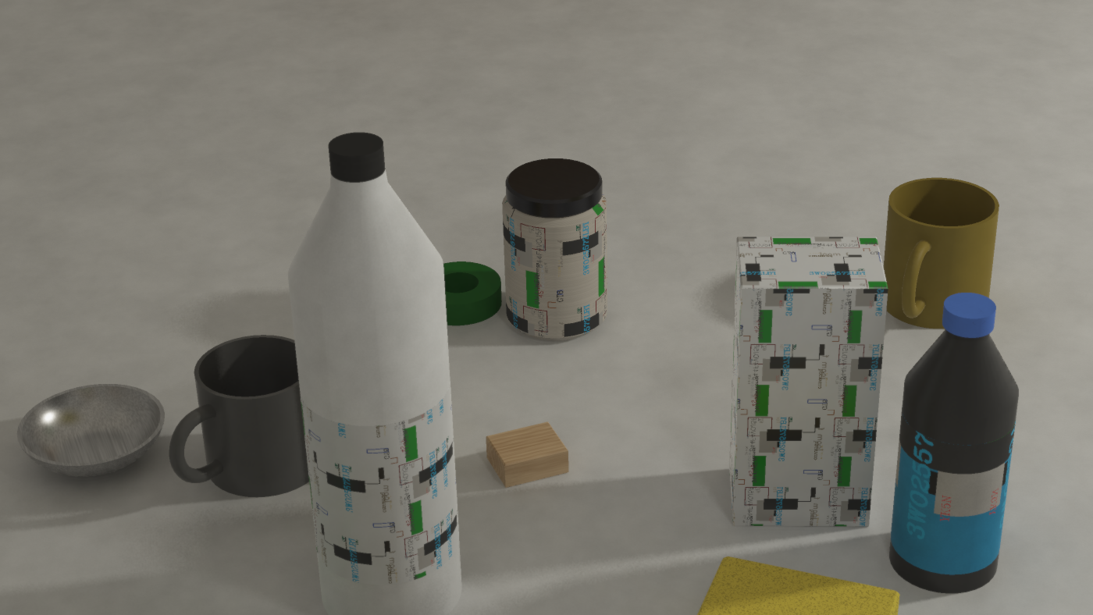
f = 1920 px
Operator: Need depth of the bowl located at (91, 429) from the camera. Roughly is fine.
Robot: 1.4 metres.
Operator: Is it the case that the surface at (523, 207) lies farther from the camera than the box located at (806, 379)? Write 1 for yes and 0 for no.
Robot: 1
Operator: Need the farther of the surface at (557, 269) and the surface at (997, 512) from the camera.
Robot: The surface at (557, 269).
